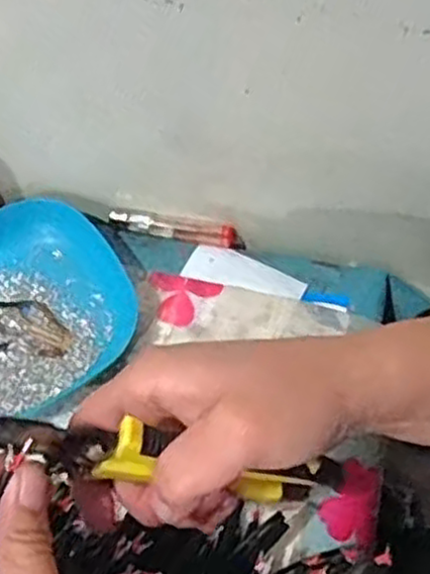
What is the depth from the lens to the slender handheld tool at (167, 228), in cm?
51.2
